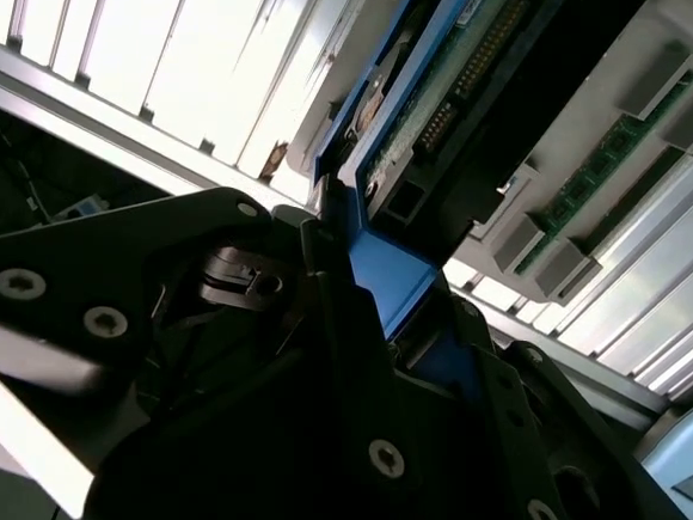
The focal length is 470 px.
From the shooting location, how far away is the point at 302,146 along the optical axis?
281 mm

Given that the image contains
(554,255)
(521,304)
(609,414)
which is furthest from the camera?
(609,414)

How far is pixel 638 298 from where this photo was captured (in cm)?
34.1

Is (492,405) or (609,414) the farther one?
(609,414)

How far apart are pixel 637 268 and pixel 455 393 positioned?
11.47 inches

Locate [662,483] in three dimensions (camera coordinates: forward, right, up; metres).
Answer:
(0.382, 0.253, -0.179)

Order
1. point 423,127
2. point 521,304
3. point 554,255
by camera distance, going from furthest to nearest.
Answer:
point 521,304
point 554,255
point 423,127

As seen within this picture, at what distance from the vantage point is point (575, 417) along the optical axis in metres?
0.107

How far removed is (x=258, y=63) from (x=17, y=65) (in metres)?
0.140

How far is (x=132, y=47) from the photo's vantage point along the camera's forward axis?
0.860ft

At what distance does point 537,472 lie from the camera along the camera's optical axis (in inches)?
3.07

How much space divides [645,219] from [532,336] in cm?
11.1

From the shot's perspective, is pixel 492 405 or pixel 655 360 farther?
pixel 655 360

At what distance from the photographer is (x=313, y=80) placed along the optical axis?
0.891ft

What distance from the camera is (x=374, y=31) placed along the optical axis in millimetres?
250

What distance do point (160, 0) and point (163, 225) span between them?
0.716 ft

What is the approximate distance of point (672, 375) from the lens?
0.375 m

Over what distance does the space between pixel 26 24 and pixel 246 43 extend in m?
0.123

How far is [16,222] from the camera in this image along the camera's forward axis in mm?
1207

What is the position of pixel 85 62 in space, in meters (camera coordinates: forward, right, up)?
(0.266, -0.151, 0.114)

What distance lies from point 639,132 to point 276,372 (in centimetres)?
25.9

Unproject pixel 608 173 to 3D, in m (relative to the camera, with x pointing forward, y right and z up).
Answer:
(0.263, 0.144, 0.047)

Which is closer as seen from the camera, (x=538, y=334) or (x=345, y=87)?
(x=345, y=87)
